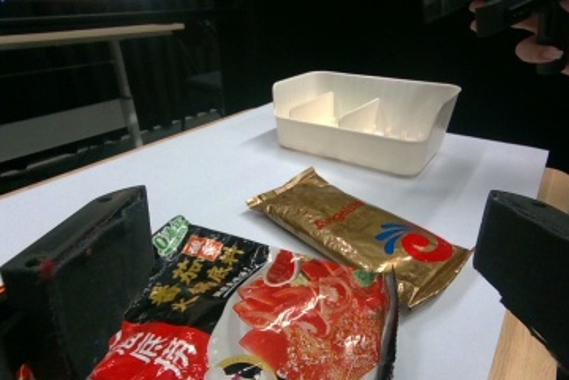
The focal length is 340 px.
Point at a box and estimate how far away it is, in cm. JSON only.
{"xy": [364, 121], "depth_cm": 51.4}
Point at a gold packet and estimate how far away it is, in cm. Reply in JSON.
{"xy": [365, 238], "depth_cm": 29.1}
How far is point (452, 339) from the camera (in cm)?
22.9
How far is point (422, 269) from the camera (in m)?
0.255
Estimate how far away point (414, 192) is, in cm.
40.3
